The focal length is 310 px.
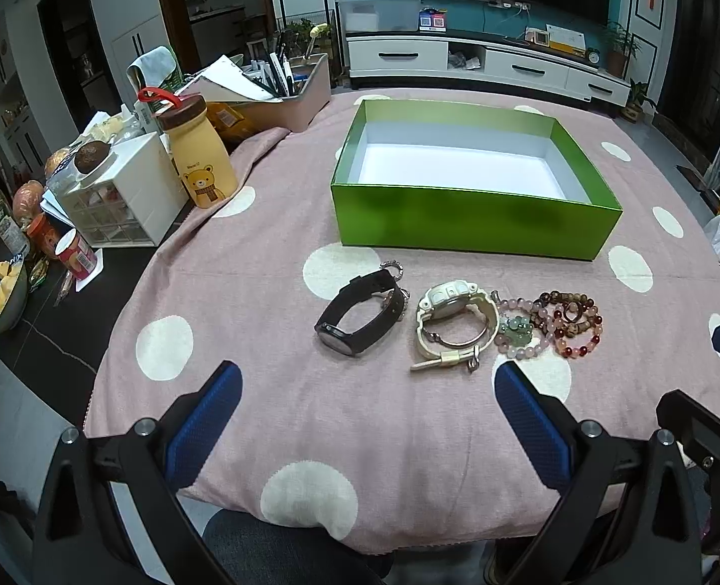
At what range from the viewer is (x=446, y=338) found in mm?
238

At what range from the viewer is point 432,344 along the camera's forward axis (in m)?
0.24

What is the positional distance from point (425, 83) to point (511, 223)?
6.051 ft

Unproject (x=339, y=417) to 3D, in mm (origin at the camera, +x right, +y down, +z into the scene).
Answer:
(-15, 90, 209)

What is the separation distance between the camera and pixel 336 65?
161.1cm

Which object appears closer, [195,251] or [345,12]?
[195,251]

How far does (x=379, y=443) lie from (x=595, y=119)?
0.78m

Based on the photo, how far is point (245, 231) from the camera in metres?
0.33

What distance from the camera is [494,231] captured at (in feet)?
0.84

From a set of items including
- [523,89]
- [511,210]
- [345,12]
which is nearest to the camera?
[511,210]

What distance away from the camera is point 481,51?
1.35 m

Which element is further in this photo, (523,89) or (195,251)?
(523,89)

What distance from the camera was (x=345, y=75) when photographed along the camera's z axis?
1650 mm

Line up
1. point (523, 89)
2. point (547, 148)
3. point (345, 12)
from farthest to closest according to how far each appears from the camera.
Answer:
1. point (523, 89)
2. point (345, 12)
3. point (547, 148)

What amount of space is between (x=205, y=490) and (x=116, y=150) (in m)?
0.41

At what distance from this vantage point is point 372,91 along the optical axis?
54.5 centimetres

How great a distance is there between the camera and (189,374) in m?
0.23

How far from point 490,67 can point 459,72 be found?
0.20m

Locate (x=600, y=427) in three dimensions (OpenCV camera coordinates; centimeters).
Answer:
(6.8, 4.0, 6.2)

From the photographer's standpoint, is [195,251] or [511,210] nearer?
[511,210]

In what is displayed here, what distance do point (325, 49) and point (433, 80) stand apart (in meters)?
0.73

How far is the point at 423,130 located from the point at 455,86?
5.512ft

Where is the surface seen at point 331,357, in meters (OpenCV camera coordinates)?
(-0.023, 0.051, 0.237)
